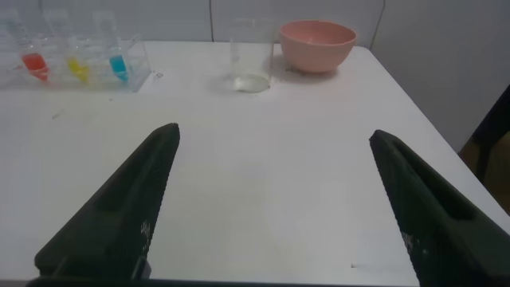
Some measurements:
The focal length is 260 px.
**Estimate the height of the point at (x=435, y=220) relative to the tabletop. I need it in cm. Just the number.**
17

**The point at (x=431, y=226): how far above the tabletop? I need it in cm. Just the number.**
16

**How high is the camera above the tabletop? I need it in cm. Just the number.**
23

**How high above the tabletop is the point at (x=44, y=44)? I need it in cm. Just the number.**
7

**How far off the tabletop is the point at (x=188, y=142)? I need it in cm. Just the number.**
0

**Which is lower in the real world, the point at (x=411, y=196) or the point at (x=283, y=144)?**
point at (x=283, y=144)

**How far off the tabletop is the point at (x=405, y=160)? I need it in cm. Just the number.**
16

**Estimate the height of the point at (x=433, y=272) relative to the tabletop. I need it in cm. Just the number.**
15

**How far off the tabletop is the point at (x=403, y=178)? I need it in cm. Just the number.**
16

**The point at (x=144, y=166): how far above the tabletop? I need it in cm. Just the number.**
17

